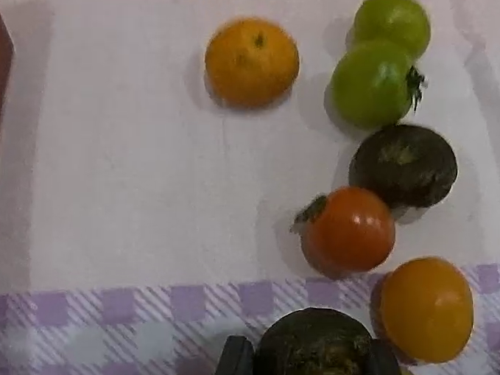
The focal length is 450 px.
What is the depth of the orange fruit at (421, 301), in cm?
16.0
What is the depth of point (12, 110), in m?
0.157
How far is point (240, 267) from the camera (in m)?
0.164
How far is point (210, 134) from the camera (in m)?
0.175
